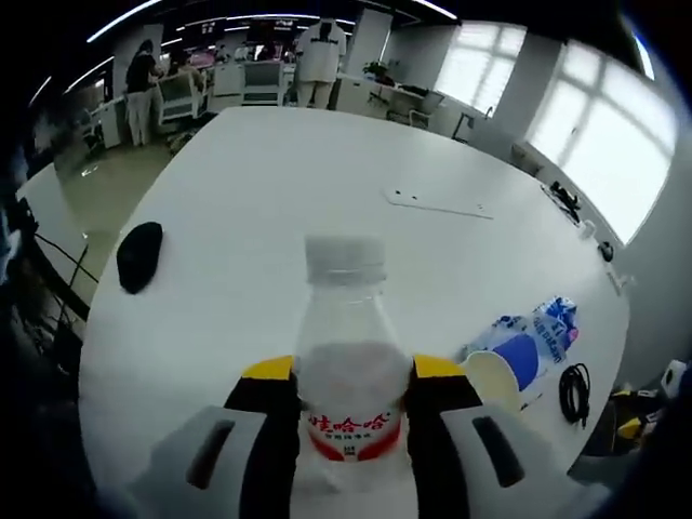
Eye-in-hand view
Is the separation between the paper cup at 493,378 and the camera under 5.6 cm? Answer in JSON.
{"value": false}
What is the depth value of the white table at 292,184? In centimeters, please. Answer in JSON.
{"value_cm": 36.1}
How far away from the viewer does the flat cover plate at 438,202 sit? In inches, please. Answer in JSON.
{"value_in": 17.1}
